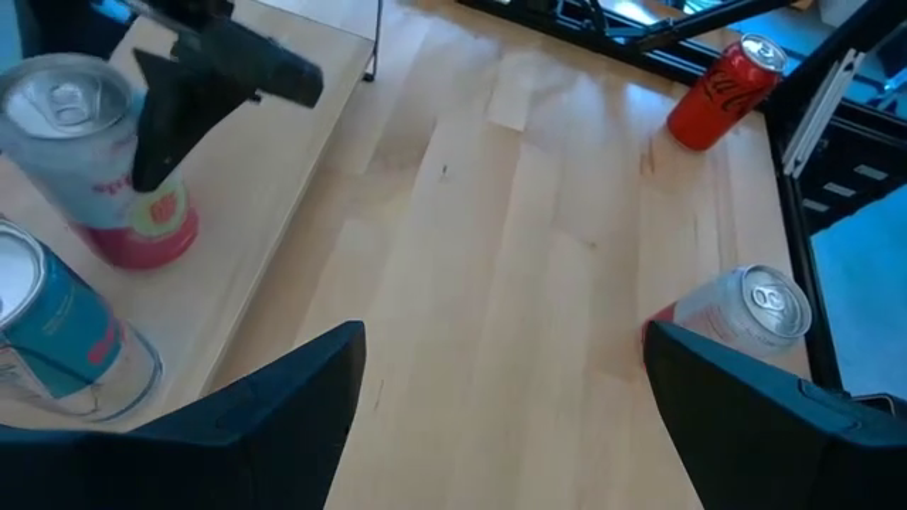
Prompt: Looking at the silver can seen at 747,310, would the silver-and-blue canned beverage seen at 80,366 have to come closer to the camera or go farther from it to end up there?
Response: Farther

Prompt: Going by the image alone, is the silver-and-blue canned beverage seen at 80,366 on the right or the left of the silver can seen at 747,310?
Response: Left

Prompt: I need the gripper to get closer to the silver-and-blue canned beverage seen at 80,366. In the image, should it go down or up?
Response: Down

